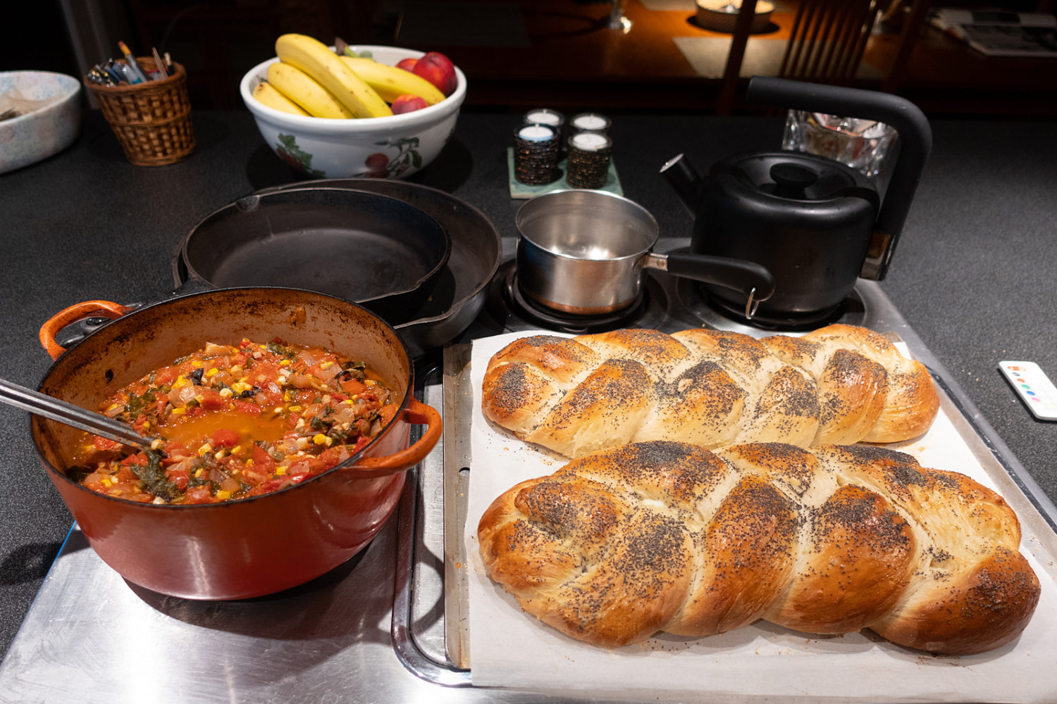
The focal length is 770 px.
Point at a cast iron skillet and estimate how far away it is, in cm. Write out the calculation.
Position in the image: (452, 277)
Endpoints: (182, 248), (490, 277)
Size in the image = √((490 − 182)² + (277 − 248)²) = 309 px
Physical size ≈ 31.3 cm
Depth = focal length × physical size / size in the image = 770 × 31.3 / 309 = 78.0 cm
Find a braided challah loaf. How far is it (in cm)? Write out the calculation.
Position in the image: (761, 547)
Endpoints: (478, 534), (1027, 564)
Size in the image = √((1027 − 478)² + (564 − 534)²) = 550 px
Physical size ≈ 37.6 cm
Depth = focal length × physical size / size in the image = 770 × 37.6 / 550 = 52.6 cm
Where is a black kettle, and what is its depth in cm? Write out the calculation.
Position in the image: (805, 205)
Endpoints: (708, 287), (924, 116)
Size in the image = √((924 − 708)² + (287 − 116)²) = 275 px
Physical size ≈ 25.6 cm
Depth = focal length × physical size / size in the image = 770 × 25.6 / 275 = 71.7 cm
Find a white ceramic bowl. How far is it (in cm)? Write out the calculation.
Position in the image: (357, 133)
Endpoints: (260, 131), (452, 131)
Size in the image = 452 − 260 = 192 px
Physical size ≈ 22.1 cm
Depth = focal length × physical size / size in the image = 770 × 22.1 / 192 = 88.6 cm
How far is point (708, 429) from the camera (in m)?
0.61
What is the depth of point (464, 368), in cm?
71.3
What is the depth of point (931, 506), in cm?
55.0
